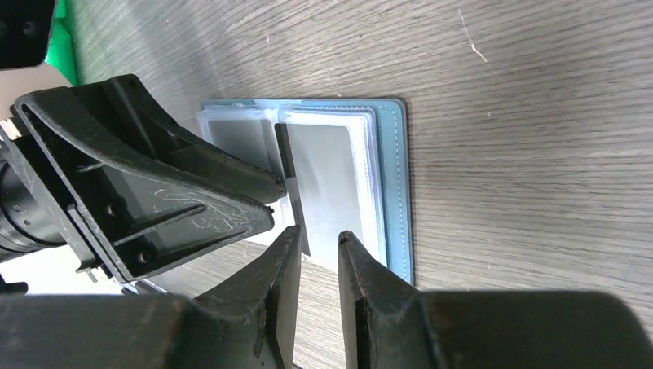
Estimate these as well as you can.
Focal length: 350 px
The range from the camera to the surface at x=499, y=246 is 5.7 inches.
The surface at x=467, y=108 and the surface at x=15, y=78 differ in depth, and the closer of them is the surface at x=467, y=108.
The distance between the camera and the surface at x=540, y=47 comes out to 4.4 inches.
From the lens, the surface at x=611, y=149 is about 4.3 inches away.
